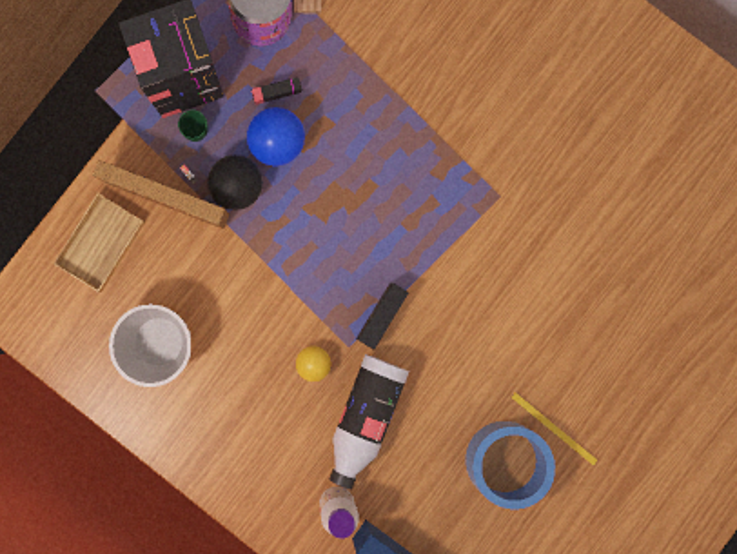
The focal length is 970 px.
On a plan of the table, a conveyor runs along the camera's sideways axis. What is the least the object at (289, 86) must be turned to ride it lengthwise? 15 deg
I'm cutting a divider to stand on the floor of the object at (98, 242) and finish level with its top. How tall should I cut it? 22 millimeters
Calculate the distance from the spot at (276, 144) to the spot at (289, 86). 92 millimeters
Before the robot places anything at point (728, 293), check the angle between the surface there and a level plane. 0 deg
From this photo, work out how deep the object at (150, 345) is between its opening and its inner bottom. 78 millimeters
